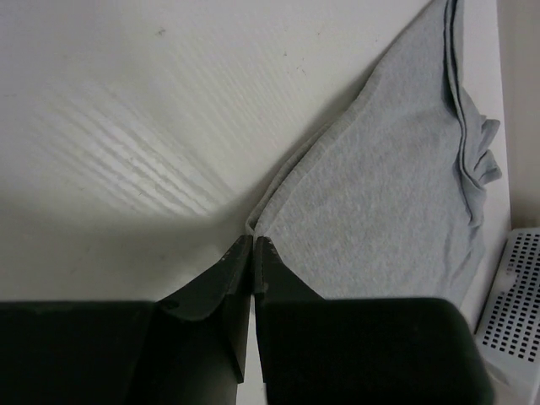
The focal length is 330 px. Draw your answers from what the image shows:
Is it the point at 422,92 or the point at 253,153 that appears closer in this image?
the point at 253,153

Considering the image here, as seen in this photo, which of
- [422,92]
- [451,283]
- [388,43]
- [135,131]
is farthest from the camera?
[451,283]

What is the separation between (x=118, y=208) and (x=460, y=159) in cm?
35.2

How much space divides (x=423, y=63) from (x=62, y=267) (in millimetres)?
284

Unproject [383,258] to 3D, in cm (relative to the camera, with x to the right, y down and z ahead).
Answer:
(9.9, 4.2, 27.1)

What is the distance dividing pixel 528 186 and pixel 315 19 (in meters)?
0.661

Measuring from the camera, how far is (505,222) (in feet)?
2.110

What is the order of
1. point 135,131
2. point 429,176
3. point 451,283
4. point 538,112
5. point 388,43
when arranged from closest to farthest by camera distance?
point 135,131, point 388,43, point 429,176, point 451,283, point 538,112

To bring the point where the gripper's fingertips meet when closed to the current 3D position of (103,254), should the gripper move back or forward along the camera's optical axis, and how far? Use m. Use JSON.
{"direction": "back", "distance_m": 0.032}

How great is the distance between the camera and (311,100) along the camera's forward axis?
18.0 centimetres

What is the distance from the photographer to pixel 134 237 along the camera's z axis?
124mm

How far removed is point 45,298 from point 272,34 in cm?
14.2

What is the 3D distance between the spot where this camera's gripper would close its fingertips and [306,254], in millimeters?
59

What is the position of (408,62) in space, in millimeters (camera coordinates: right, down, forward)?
(109, -109, 245)

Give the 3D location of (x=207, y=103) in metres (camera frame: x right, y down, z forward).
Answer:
(-0.023, -0.043, 0.136)

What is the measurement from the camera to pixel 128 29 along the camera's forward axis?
110 mm

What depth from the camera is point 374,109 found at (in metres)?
0.223

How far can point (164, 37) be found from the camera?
11.9 cm

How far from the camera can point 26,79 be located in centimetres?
9.4

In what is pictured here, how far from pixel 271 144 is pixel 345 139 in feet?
0.210

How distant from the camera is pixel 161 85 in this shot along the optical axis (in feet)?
0.397

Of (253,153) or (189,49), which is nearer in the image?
(189,49)

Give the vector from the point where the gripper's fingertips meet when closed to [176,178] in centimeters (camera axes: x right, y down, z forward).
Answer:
(-3.0, -2.8, -1.7)

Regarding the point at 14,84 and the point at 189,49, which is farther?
the point at 189,49

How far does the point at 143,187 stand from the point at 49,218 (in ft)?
0.105

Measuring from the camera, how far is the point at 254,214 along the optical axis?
16.4 centimetres

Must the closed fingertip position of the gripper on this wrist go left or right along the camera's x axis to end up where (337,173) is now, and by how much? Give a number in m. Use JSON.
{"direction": "right", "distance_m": 0.051}
